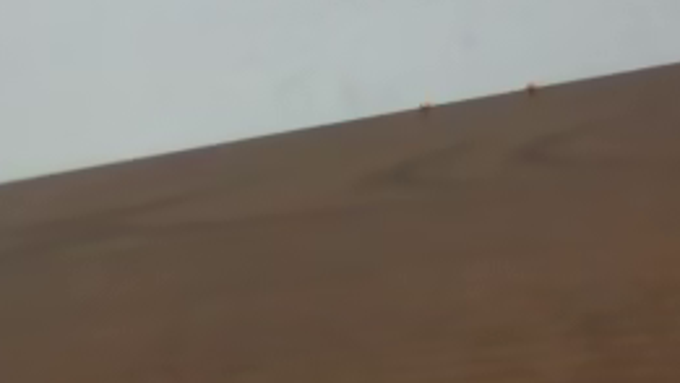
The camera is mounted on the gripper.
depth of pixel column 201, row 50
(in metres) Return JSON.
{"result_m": 0.597}

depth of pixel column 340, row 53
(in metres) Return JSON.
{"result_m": 0.594}

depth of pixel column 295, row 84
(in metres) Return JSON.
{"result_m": 0.607}

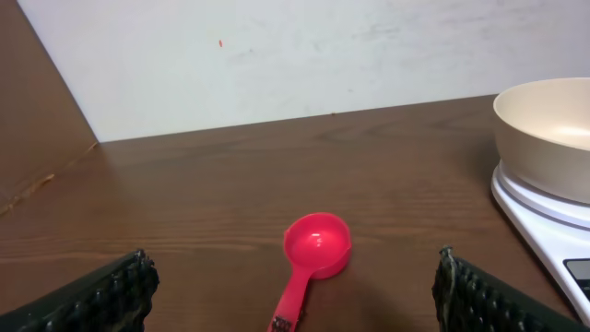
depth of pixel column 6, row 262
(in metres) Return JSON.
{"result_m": 0.381}

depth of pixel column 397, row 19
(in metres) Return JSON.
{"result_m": 0.510}

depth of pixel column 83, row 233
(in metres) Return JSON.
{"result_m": 0.405}

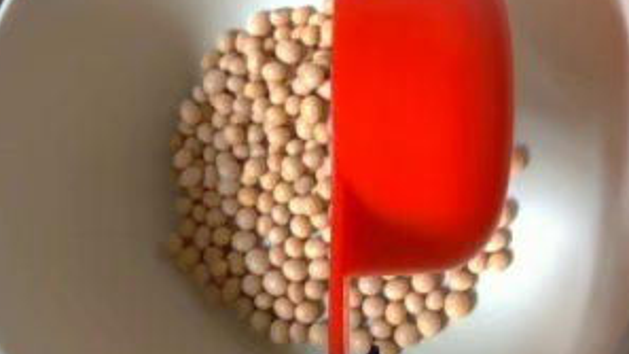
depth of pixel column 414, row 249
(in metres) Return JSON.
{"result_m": 0.105}

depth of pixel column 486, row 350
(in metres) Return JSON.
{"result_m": 0.179}

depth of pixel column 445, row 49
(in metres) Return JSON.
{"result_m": 0.104}

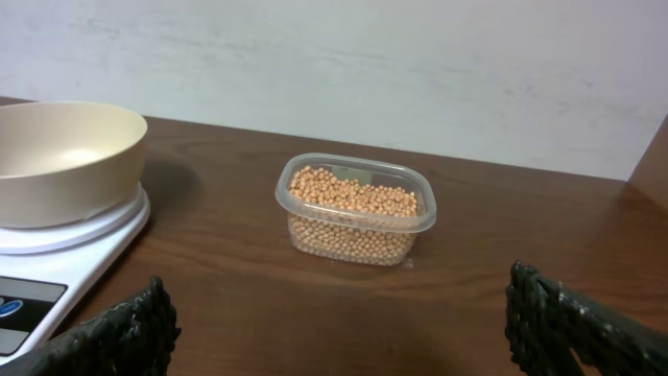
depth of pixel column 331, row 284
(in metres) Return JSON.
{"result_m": 0.326}

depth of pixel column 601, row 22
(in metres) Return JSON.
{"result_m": 0.493}

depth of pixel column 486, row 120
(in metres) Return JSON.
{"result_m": 0.578}

